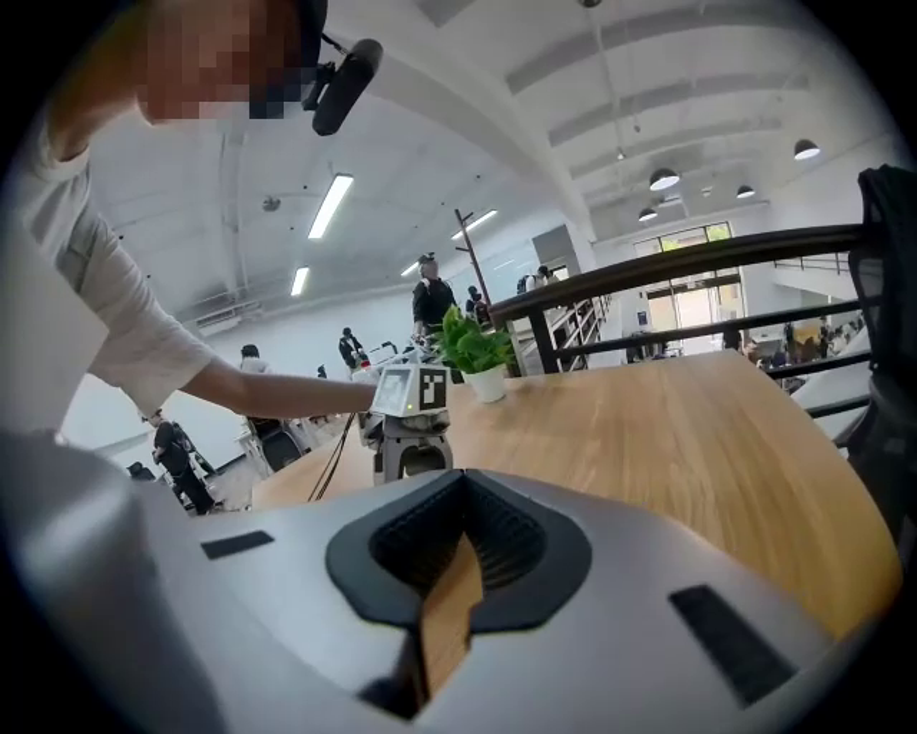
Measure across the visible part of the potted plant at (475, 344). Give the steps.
True size ≈ 24.6 cm
Opposite edges: (449, 313), (504, 379)
Size in pixels = sqrt((504 - 449)^2 + (379 - 313)^2) = 86 px
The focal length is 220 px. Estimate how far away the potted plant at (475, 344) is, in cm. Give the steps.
Distance = focal length * true size / size in pixels = 220 * 24.6 / 86 = 62.9 cm
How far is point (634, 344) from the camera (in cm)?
60.8
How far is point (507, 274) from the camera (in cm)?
571.7
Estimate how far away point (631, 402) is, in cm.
37.6
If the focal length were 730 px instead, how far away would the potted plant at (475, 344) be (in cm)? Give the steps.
Distance = focal length * true size / size in pixels = 730 * 24.6 / 86 = 208.8 cm
